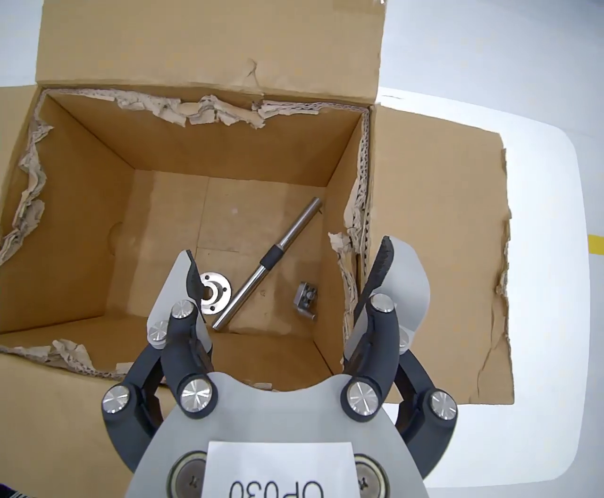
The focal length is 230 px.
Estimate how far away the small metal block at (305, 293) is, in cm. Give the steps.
Real size ≈ 4.5 cm
Edge pixels: (304, 315), (306, 282)
Size in pixels = sqrt((306 - 304)^2 + (315 - 282)^2) = 33 px
Depth = focal length * real size / size in pixels = 230 * 4.5 / 33 = 31.4 cm
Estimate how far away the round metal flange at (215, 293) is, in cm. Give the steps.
Real size ≈ 5.5 cm
Edge pixels: (215, 272), (216, 313)
Size in pixels = sqrt((216 - 215)^2 + (313 - 272)^2) = 41 px
Depth = focal length * real size / size in pixels = 230 * 5.5 / 41 = 30.9 cm
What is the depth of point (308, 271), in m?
0.318
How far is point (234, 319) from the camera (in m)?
0.303
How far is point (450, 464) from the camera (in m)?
0.273
